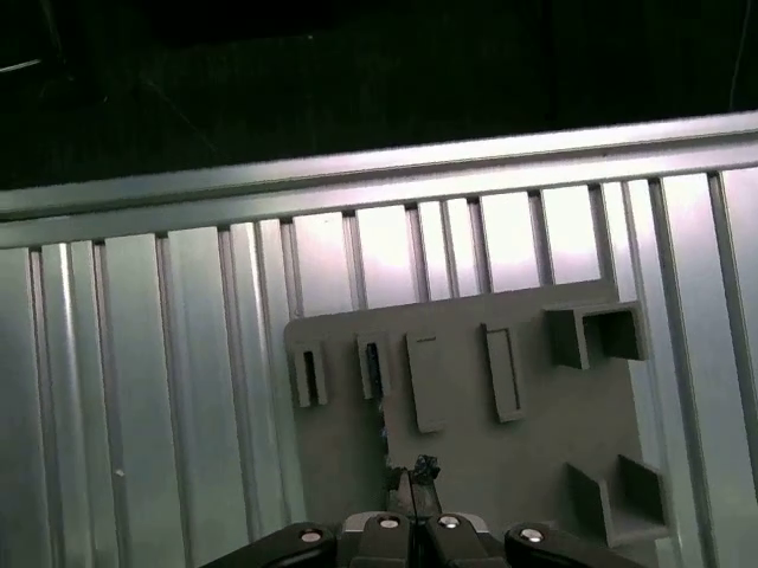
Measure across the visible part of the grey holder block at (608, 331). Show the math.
Actual size: about 5.0 cm
Endpoints: (551, 341), (643, 326)
Apparent size = sqrt((643 - 551)^2 + (341 - 326)^2) = 93 px
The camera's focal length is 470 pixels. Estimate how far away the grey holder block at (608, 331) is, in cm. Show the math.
Depth = focal length * actual size / apparent size = 470 * 5.0 / 93 = 25.3 cm
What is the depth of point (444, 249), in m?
0.296
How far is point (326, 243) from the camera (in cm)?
29.4
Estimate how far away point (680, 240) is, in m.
0.299
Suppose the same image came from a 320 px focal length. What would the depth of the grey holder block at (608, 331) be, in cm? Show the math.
Depth = focal length * actual size / apparent size = 320 * 5.0 / 93 = 17.2 cm
